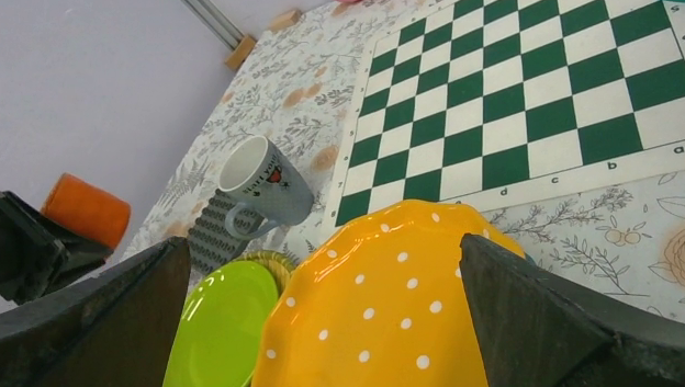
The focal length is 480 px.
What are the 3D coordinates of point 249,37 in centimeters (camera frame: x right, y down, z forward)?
(-19.5, -32.6, 98.2)

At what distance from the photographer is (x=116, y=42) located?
83.2cm

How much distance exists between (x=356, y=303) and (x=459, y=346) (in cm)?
8.7

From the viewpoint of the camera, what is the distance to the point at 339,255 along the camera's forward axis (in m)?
0.37

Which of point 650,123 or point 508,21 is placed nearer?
point 650,123

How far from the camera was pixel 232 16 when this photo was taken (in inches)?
37.97

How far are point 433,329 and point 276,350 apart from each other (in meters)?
0.12

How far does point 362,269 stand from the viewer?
350 millimetres

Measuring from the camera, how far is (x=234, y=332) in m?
0.44

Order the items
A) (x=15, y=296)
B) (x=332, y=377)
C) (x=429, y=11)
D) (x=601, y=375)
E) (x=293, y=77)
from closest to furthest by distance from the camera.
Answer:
(x=601, y=375) < (x=332, y=377) < (x=15, y=296) < (x=429, y=11) < (x=293, y=77)

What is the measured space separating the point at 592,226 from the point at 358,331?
0.546ft

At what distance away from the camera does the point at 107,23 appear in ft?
2.69

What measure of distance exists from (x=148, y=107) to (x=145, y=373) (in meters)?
0.85

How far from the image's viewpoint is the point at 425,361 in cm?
27.5

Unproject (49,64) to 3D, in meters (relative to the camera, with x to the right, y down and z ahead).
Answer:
(-0.480, -0.212, 0.754)

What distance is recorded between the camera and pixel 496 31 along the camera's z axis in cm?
48.7

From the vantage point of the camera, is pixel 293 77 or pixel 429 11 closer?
pixel 429 11

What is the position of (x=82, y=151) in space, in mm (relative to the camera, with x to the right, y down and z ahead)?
(-442, -71, 788)

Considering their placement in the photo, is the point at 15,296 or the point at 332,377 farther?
the point at 15,296

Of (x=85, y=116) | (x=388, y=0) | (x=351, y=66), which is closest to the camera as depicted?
(x=351, y=66)

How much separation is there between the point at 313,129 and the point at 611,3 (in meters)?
0.34

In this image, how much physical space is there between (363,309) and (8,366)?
273mm

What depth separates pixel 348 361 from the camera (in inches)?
12.06
